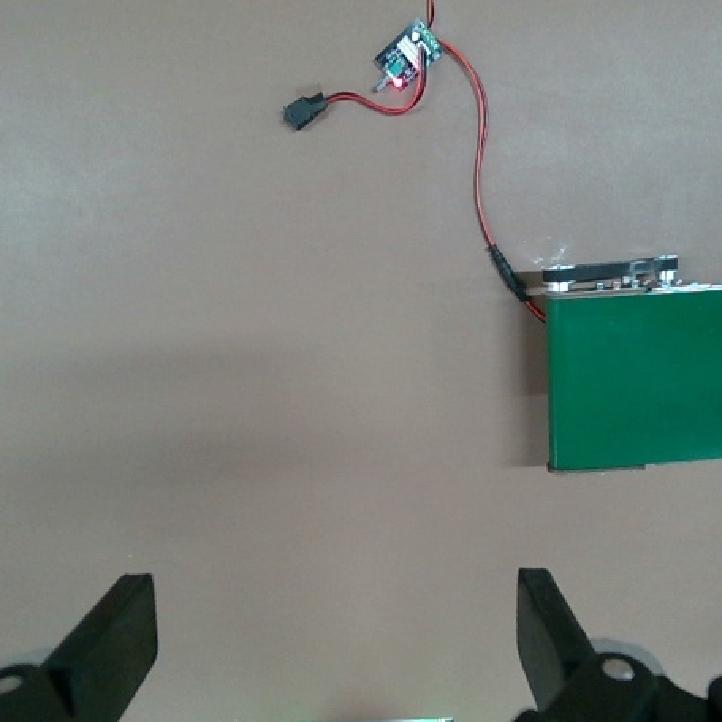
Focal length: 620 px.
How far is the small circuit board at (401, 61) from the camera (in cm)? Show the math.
True size: about 6.1 cm
Edge pixels: (377, 83), (433, 34)
Size in pixels = sqrt((433 - 377)^2 + (83 - 34)^2) = 74 px
Distance from the camera = focal length * true size / size in pixels = 620 * 6.1 / 74 = 51.1 cm
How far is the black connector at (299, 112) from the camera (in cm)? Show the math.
True size: about 4.0 cm
Edge pixels: (286, 122), (323, 95)
Size in pixels = sqrt((323 - 286)^2 + (122 - 95)^2) = 46 px
Distance from the camera = focal length * true size / size in pixels = 620 * 4.0 / 46 = 53.9 cm
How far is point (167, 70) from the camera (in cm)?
53.5
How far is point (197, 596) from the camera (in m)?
0.635
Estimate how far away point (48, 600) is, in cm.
63.8
